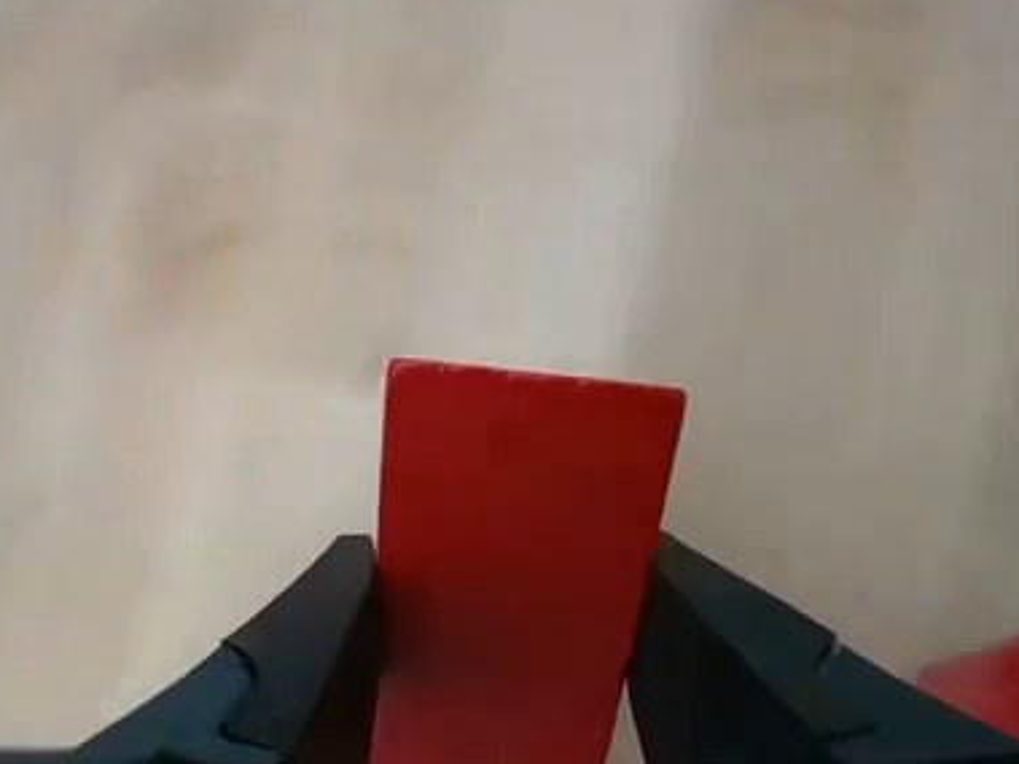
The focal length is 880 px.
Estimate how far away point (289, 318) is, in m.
0.206
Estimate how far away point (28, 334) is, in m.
0.218
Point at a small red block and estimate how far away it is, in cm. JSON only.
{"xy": [514, 593], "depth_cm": 9.2}
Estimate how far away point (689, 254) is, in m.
0.191
